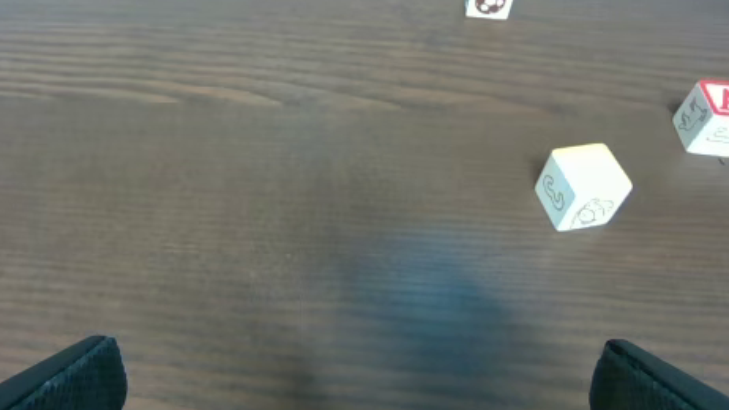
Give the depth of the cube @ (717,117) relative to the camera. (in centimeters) about 27.7 centimeters
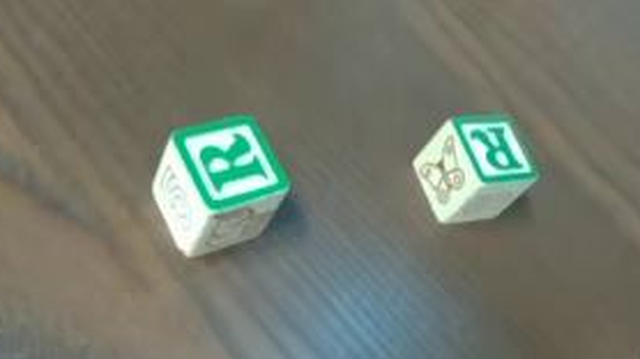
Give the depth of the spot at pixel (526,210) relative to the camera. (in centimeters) about 30.8 centimeters
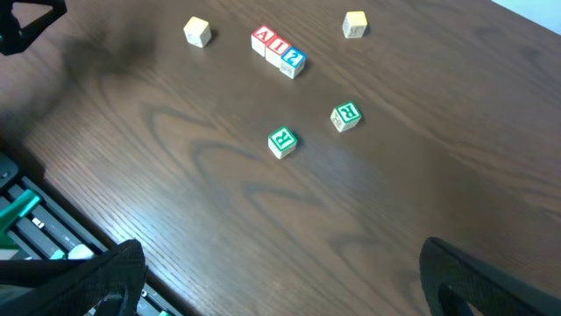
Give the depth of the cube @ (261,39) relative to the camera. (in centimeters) about 44.4 centimeters
